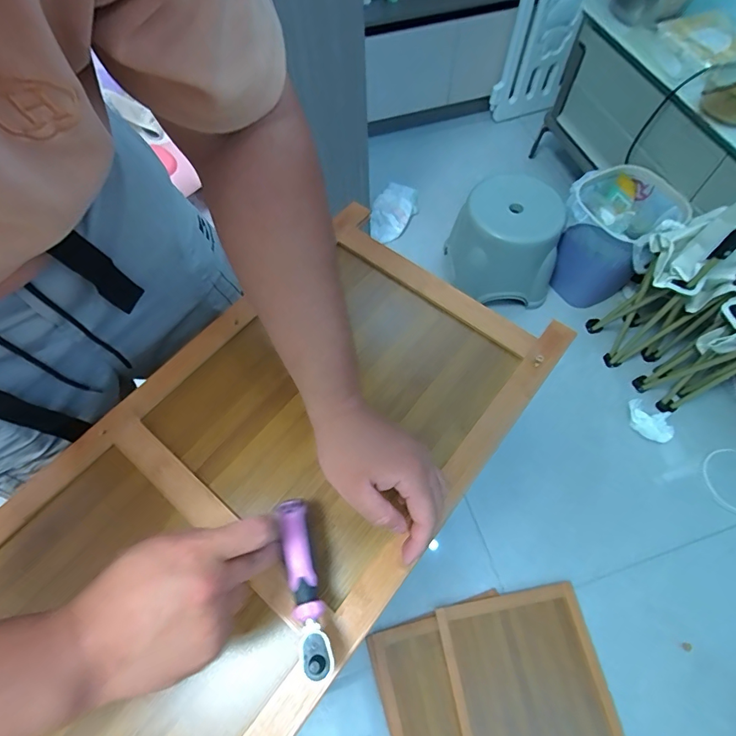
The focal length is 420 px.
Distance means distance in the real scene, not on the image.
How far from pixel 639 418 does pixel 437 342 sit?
35.08 inches

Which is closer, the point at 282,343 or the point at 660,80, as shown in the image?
the point at 282,343

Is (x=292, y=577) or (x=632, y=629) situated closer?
(x=292, y=577)

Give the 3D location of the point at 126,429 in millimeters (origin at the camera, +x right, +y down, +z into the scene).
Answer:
(-237, 60, 412)

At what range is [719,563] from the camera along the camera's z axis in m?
0.924

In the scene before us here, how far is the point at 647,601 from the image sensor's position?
90.3 centimetres

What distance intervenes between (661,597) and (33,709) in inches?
43.92

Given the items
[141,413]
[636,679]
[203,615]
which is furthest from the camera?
[636,679]

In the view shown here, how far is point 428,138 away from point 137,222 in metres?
1.391

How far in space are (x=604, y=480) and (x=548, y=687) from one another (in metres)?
0.496

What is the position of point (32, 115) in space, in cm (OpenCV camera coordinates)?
(-15.2, -11.4, 19.0)

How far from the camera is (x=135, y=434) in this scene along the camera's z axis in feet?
1.346

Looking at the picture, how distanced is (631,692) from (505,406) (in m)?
0.833

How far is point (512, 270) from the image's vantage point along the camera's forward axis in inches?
43.37

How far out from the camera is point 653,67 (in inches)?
38.46

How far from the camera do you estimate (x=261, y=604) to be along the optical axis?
0.349 m

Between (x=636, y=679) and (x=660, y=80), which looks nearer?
(x=636, y=679)

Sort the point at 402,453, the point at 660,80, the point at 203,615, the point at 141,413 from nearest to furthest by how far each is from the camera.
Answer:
the point at 203,615 → the point at 402,453 → the point at 141,413 → the point at 660,80

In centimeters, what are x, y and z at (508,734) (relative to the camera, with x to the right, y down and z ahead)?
(26.7, 69.5, 78.8)

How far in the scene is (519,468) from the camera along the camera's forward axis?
1.113 metres

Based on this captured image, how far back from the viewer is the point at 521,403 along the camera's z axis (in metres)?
0.423

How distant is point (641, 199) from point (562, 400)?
57.6 cm

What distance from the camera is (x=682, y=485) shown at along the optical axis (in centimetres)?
102.2
